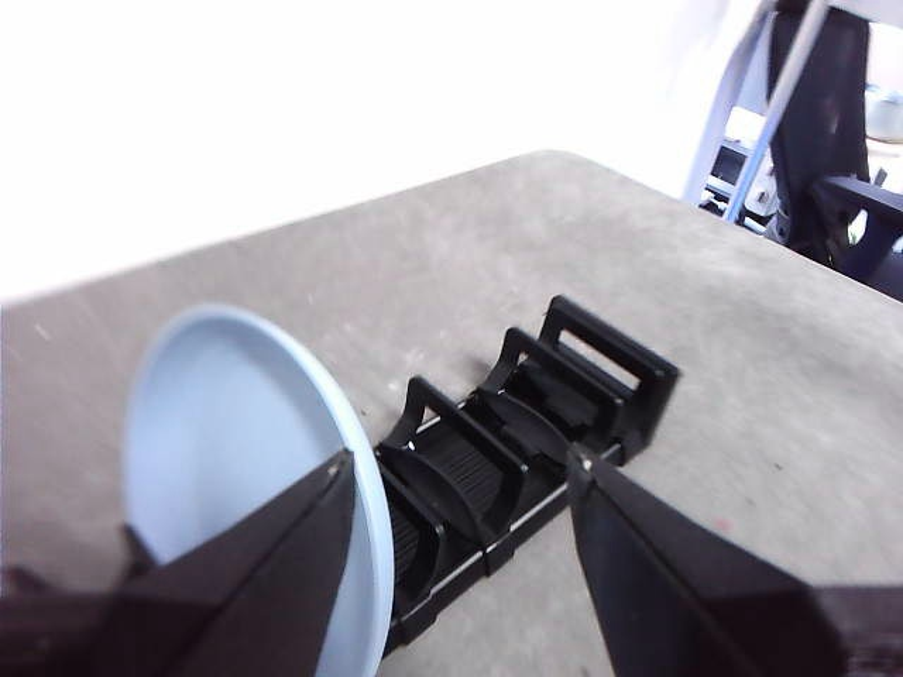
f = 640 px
> Check the distance from my fingertips to the blue plate at <226, 423>. Use a full sentence.
The blue plate at <226, 423> is located 8.7 in from the end effector's fingertips.
